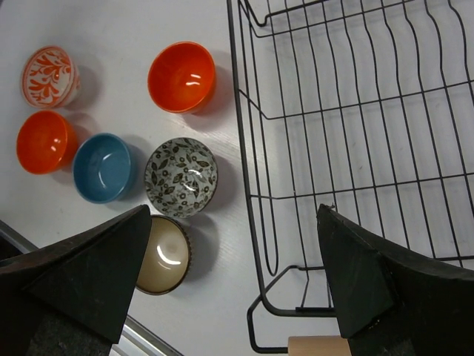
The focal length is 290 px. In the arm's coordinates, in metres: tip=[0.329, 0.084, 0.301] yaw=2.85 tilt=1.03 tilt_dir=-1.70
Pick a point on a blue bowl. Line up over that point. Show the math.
Blue bowl: pixel (102, 165)
Where the gripper would land: (294, 214)
Offset right in the image ≈ -0.333 m
Offset up in the image ≈ 0.088 m
Image right, in the arm's axes = (cos(yaw), sin(yaw)) = (cos(2.85), sin(2.85)) = (-0.958, 0.287)
Image up, in the arm's axes = (-sin(yaw), cos(yaw)) = (-0.287, -0.958)
Move = offset right · image right + offset up · image up = -0.333 · (-0.958, 0.287) + 0.088 · (-0.287, -0.958) = (0.294, -0.180) m
Goal = tip + move = (0.329, 0.084) + (0.294, -0.180) = (0.623, -0.096) m
Length of the move = √(0.294² + (-0.180)²) = 0.345 m
Lined up before moving (within 0.02 m)? 0.345 ≥ 0.02, so no
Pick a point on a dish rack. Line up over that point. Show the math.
Dish rack: pixel (354, 93)
Where the gripper would land: (294, 214)
Offset right in the image ≈ 0.091 m
Offset up in the image ≈ 0.173 m
Image right, in the arm's axes = (cos(yaw), sin(yaw)) = (cos(2.85), sin(2.85)) = (-0.958, 0.287)
Image up, in the arm's axes = (-sin(yaw), cos(yaw)) = (-0.287, -0.958)
Move = offset right · image right + offset up · image up = 0.091 · (-0.958, 0.287) + 0.173 · (-0.287, -0.958) = (-0.137, -0.140) m
Goal = tip + move = (0.329, 0.084) + (-0.137, -0.140) = (0.192, -0.056) m
Length of the move = √((-0.137)² + (-0.140)²) = 0.196 m
Lined up before moving (within 0.02 m)? 0.196 ≥ 0.02, so no
